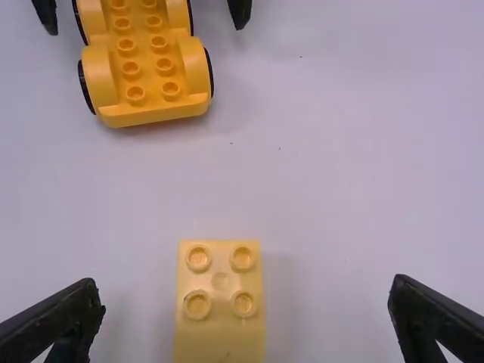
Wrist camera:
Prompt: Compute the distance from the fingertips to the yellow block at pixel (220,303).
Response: 1.3 centimeters

